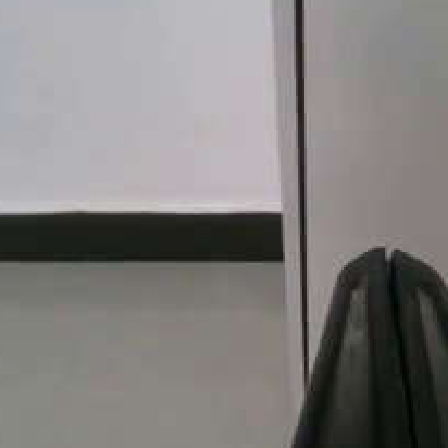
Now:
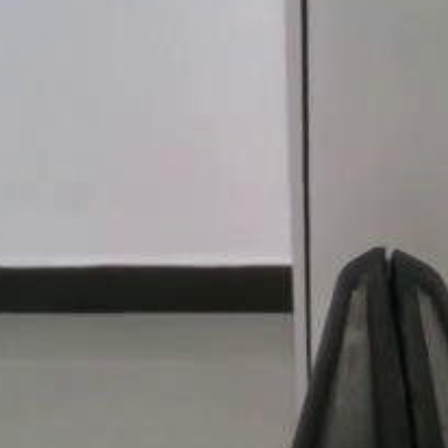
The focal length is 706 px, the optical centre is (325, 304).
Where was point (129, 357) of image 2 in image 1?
[103, 318]
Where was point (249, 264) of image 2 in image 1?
[236, 211]
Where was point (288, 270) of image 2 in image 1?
[278, 219]
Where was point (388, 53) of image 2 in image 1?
[415, 5]
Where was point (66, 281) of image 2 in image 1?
[28, 230]
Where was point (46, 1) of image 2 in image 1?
out of view
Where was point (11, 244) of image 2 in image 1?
out of view
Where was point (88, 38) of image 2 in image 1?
out of view
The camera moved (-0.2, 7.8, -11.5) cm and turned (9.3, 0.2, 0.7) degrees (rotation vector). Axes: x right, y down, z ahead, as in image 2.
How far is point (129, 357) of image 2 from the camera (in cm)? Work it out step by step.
In image 1: (103, 318)
Lens distortion: small
With the camera's turn undone = (103, 318) rotated by (-9.3, -0.2, -0.7) degrees = (97, 437)
Disparity in y = 437 - 357 = 80 px
Pixels from centre = 437 - 304 = 133 px
Depth = (focal length * move down - pixels from centre * move ahead) / disparity = (706 * 7.8 - 133 * (-11.5)) / 80 = (5506.8 - (-1529.5)) / 80 = 7036.3 / 80 = 88.0 cm
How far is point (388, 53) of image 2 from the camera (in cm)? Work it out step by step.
In image 1: (415, 5)
Lens distortion: small
With the camera's turn undone = (415, 5) rotated by (-9.3, -0.2, -0.7) degrees = (405, 132)
Disparity in y = 132 - 53 = 79 px
Pixels from centre = 132 - 304 = -172 px
Depth = (focal length * move down - pixels from centre * move ahead) / disparity = (706 * 7.8 - (-172) * (-11.5)) / 79 = (5506.8 - 1978) / 79 = 3528.8 / 79 = 44.7 cm
